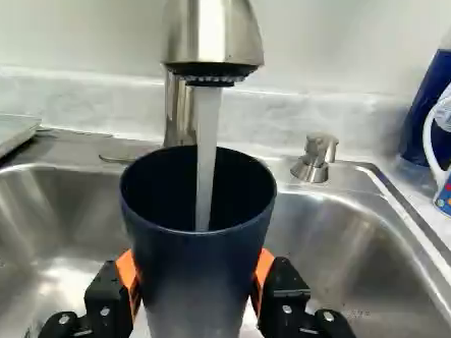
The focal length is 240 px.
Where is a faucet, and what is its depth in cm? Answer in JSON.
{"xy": [212, 40], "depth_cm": 10.4}
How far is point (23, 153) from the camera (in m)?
0.38
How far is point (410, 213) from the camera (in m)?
0.30
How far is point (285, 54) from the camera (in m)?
0.37
